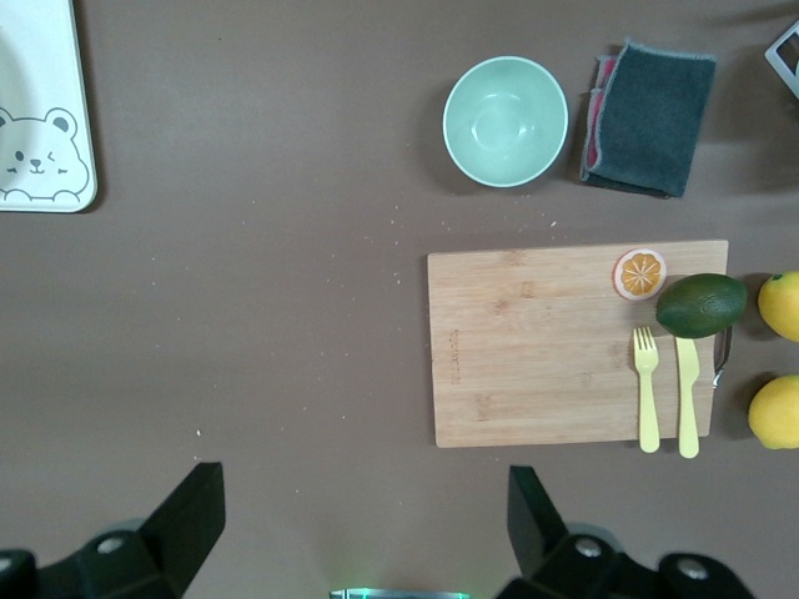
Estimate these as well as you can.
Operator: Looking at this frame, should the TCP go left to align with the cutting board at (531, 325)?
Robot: no
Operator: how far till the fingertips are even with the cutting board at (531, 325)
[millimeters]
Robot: roughly 385 millimeters
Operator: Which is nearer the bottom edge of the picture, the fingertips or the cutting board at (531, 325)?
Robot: the fingertips
